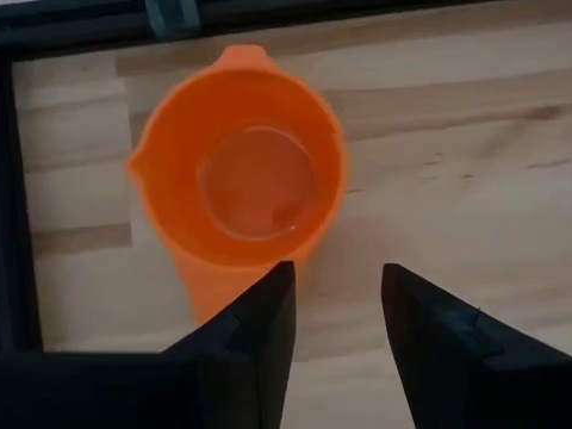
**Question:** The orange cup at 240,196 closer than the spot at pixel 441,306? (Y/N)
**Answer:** N

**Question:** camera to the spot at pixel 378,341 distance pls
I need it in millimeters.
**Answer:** 201

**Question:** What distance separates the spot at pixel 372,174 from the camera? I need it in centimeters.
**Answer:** 20.4

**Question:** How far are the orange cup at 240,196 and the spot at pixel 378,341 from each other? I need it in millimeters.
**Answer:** 107

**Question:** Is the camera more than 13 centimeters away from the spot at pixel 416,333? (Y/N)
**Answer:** N

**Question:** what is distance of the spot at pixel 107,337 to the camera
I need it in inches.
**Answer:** 8.3

